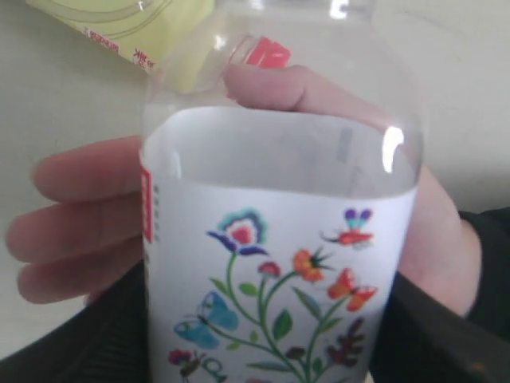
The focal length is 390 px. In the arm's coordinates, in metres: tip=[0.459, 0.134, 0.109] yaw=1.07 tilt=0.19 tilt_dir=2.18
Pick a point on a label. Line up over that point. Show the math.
Label: at (279, 263)
Where the gripper would land: (234, 190)
Gap right in the picture ≈ -0.003 m
Gap up in the picture ≈ 0.026 m, ignoring height (the point only appears below the landing spot because of the viewpoint)
Picture right, in the arm's axes = (cos(yaw), sin(yaw)) = (cos(1.07), sin(1.07)) = (0.480, 0.877)
Picture up, in the arm's axes = (-sin(yaw), cos(yaw)) = (-0.877, 0.480)
Move = gap right × picture right + gap up × picture up = -0.003 × (0.480, 0.877) + 0.026 × (-0.877, 0.480) = (-0.024, 0.010) m
Goal = tip + move = (0.459, 0.134) + (-0.024, 0.010) = (0.435, 0.144) m
Distance to move = √((-0.024)² + 0.010²) = 0.026 m
Lined up already (within 0.02 m)? 0.026 ≥ 0.02, so no
